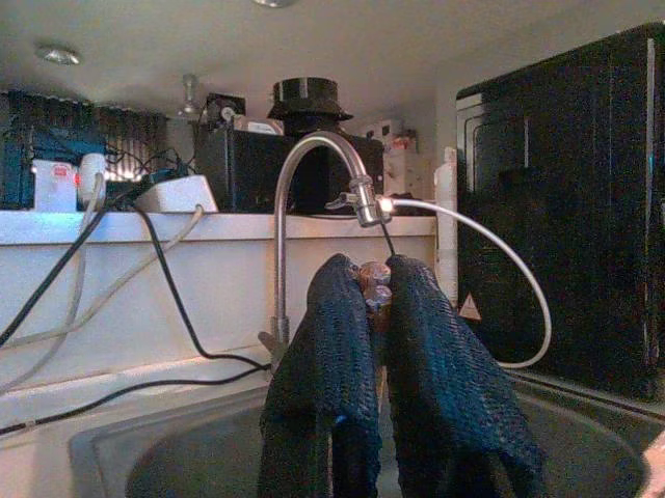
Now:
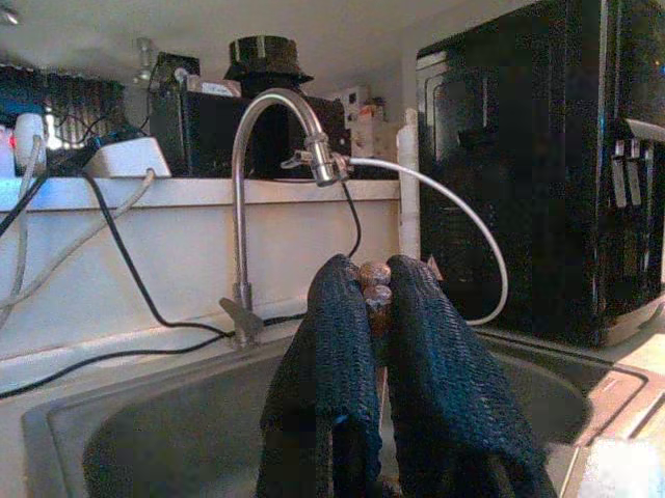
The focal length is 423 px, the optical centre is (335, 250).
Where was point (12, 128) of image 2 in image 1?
[78, 166]
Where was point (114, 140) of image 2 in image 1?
[167, 178]
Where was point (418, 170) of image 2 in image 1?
[456, 210]
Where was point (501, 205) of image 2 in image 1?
[543, 246]
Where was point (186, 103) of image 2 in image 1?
[232, 141]
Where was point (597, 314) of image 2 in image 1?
[650, 364]
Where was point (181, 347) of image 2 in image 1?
[219, 378]
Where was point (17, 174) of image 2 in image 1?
[78, 209]
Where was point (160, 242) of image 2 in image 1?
[204, 274]
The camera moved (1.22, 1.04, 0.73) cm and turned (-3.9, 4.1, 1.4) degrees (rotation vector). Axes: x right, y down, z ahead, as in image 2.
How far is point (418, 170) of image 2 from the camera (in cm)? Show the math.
Same point in image 1: (456, 210)
Lens distortion: small
Corrected for the turn = (456, 210) rotated by (3.9, -4.1, -1.4) degrees = (423, 179)
Parallax in y = 179 - 170 = 9 px, too small to triangulate
Depth by eye: about 71.4 cm
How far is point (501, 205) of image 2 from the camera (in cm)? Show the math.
Same point in image 1: (543, 246)
Lens distortion: small
Corrected for the turn = (543, 246) rotated by (3.9, -4.1, -1.4) degrees = (507, 213)
Parallax in y = 213 - 205 = 8 px, too small to triangulate
Depth by eye: about 60.3 cm
